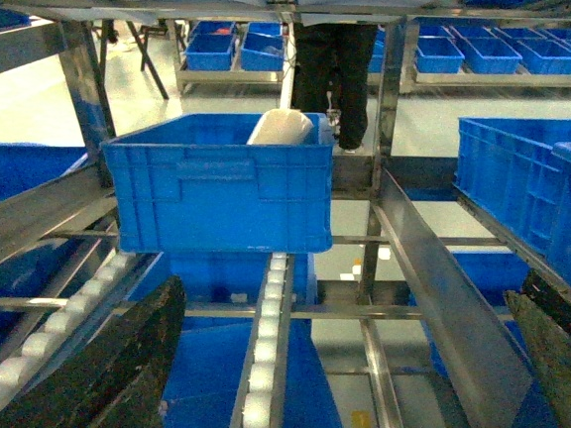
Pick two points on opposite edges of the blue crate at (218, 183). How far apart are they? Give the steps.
Real size ≈ 29.7 cm
Opposite edges: (115, 183), (330, 183)
Size in pixels = 330 − 115 = 215 px
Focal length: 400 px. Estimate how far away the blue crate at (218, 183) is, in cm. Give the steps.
Distance from the camera = focal length × real size ÷ size in pixels = 400 × 29.7 ÷ 215 = 55.3 cm
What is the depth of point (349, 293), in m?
1.194
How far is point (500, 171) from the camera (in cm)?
73.0
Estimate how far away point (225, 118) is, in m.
0.911
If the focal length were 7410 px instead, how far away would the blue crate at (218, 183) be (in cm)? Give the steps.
Distance from the camera = focal length × real size ÷ size in pixels = 7410 × 29.7 ÷ 215 = 1023.6 cm
